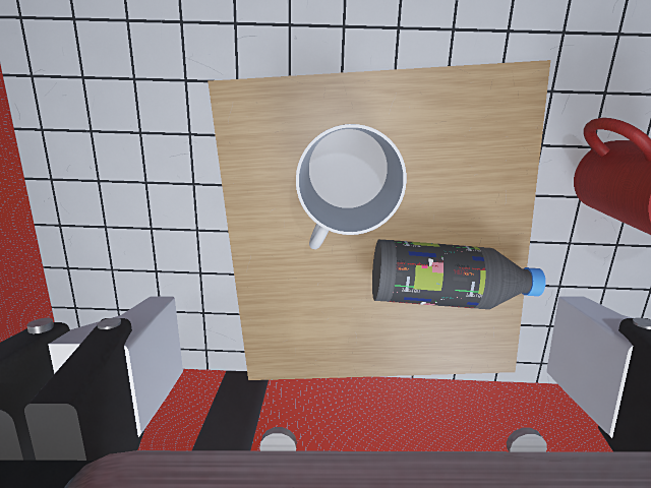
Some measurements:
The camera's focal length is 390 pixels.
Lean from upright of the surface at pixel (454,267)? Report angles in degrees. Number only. 55
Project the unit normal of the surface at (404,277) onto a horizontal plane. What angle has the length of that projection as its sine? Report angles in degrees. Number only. 12
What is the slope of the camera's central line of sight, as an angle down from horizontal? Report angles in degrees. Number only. 72
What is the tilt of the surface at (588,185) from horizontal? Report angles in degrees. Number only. 86
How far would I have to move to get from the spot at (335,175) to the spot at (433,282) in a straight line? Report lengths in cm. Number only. 15.1
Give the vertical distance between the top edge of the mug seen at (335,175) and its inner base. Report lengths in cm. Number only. 8.2
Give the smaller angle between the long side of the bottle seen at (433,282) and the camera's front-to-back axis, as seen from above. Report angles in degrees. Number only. 90
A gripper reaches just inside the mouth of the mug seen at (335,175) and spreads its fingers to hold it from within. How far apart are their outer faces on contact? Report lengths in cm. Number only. 9.0
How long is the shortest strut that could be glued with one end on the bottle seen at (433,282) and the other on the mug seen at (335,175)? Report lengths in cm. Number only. 3.1
